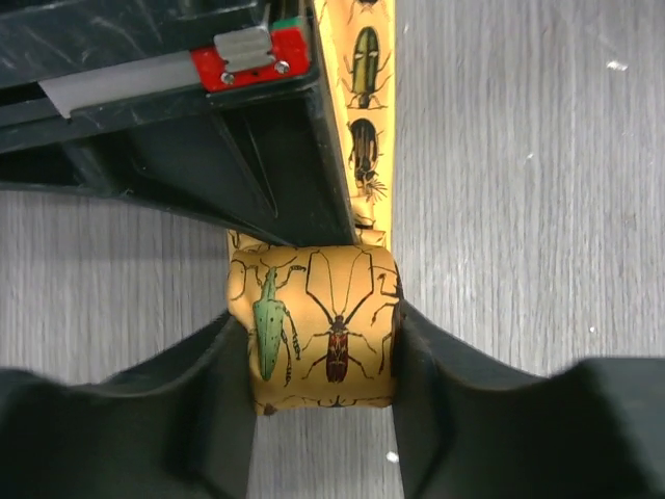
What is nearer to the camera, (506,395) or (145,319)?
(506,395)

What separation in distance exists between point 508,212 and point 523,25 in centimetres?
7.8

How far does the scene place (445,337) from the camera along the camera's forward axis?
98mm

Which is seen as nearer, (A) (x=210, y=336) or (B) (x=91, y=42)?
(B) (x=91, y=42)

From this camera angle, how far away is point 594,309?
0.544 feet

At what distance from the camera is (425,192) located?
0.163 meters

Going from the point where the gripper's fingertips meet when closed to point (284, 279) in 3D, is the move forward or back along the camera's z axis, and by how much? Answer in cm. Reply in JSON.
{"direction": "back", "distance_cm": 3.5}

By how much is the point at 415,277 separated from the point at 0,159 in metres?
0.134

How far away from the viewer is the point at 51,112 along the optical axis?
0.079m

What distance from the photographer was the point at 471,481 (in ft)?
0.216

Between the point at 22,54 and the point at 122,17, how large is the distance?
18mm

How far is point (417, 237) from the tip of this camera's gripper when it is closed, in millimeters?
46

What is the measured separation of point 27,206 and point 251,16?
0.465 feet

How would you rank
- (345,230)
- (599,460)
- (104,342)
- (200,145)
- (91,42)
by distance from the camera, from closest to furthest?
(599,460)
(91,42)
(200,145)
(345,230)
(104,342)

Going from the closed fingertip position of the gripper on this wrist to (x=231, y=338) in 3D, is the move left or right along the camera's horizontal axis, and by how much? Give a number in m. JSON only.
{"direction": "left", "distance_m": 0.021}

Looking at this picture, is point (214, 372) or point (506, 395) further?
point (214, 372)

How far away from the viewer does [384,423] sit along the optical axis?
16.0 centimetres

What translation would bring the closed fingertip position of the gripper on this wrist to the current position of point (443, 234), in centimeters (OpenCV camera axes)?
(4.7, -2.5, 1.4)

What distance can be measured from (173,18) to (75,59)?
18mm

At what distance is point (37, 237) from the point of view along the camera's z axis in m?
0.155

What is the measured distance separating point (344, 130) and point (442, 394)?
0.097 m

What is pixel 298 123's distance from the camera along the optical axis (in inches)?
3.57

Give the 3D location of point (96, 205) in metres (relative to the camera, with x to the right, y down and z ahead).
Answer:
(-0.092, -0.018, 0.156)

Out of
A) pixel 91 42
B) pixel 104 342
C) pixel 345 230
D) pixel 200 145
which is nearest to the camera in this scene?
pixel 91 42

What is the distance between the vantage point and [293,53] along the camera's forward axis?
6.8 centimetres

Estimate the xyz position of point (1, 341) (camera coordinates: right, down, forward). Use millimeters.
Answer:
(-126, 34, 153)

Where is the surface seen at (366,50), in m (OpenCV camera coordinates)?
(0.011, -0.071, 0.142)
